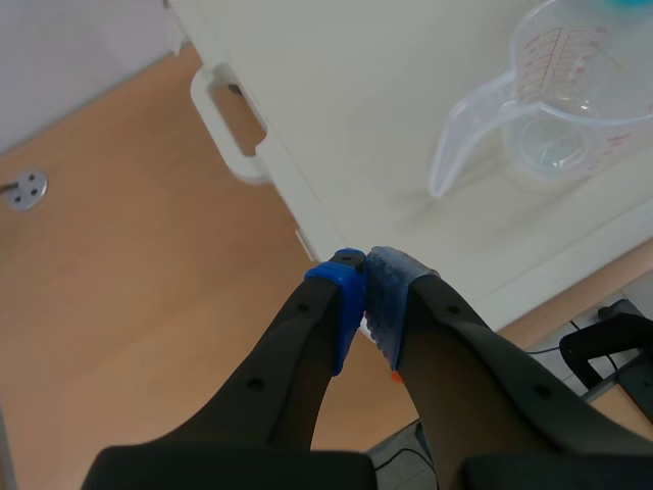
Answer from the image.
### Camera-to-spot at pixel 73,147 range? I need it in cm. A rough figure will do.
66 centimetres

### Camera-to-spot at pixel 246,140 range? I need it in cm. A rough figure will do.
35 centimetres

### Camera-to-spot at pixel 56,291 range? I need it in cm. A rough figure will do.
58 centimetres

